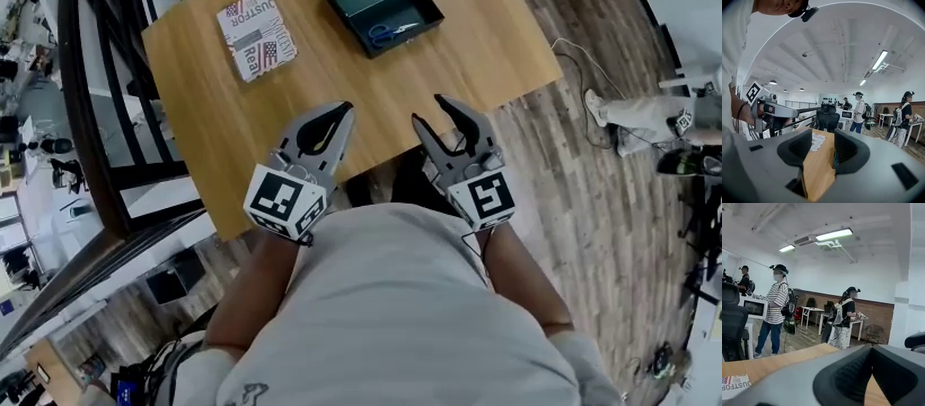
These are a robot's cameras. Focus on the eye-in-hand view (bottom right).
Query: In terms of distance to the camera, which is greater: the point at column 791, row 217 or the point at column 836, row 231?
(A) the point at column 836, row 231
(B) the point at column 791, row 217
Result: B
Query: Distance of the point at column 836, row 231 relative to the point at column 908, row 311?
(A) 9.9 feet
(B) 1.1 feet
(C) 4.8 feet
(D) 2.3 feet
Result: A
Query: Which lies at a shorter distance from the camera: the point at column 914, row 330 or the point at column 890, row 297?
(A) the point at column 890, row 297
(B) the point at column 914, row 330
Result: B
